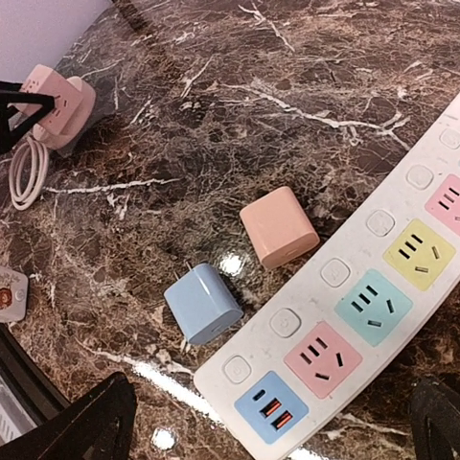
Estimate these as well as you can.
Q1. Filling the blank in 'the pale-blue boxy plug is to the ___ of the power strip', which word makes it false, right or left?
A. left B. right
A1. B

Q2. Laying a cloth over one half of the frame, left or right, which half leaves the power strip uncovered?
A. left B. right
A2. A

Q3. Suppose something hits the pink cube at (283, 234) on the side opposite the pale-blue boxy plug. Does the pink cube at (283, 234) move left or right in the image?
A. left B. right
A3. A

